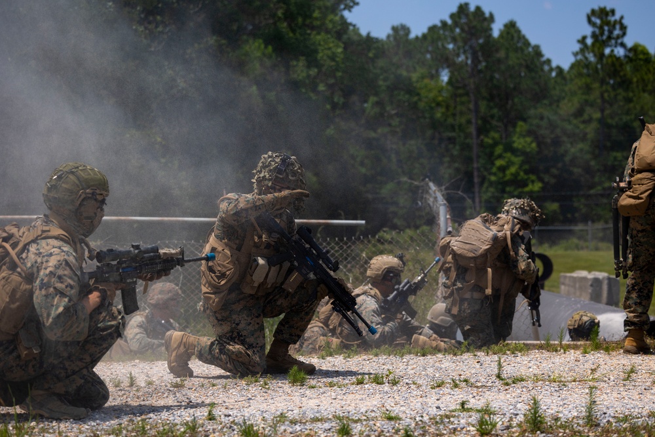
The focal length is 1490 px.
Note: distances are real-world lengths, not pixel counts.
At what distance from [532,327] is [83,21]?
13.3 m

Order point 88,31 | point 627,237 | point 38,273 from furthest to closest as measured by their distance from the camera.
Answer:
point 88,31 > point 627,237 > point 38,273

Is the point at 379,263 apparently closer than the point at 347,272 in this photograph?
Yes

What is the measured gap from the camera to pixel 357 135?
175 ft

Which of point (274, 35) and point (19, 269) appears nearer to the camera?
point (19, 269)

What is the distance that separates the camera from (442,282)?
1577 cm

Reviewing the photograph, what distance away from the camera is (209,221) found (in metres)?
15.9

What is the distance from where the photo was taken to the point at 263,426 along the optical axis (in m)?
7.73

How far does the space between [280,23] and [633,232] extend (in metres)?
34.1

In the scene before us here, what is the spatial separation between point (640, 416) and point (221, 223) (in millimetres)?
3860

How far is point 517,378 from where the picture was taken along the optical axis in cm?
1023

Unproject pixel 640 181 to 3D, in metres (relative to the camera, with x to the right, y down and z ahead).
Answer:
(2.63, -0.31, 12.49)

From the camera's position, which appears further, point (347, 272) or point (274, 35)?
point (274, 35)

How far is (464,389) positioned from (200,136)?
929 inches

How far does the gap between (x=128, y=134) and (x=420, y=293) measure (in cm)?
1163

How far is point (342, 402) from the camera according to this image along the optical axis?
885 centimetres

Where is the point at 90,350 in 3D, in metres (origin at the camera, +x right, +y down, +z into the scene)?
(-1.36, 0.76, 8.55)

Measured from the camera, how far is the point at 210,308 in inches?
436

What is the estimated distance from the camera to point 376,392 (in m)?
9.51

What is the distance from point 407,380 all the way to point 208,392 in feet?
4.91

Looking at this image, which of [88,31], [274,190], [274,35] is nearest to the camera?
[274,190]

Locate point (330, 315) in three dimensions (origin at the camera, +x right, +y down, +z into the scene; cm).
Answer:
(3, 98, 1506)

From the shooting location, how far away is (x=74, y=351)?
334 inches
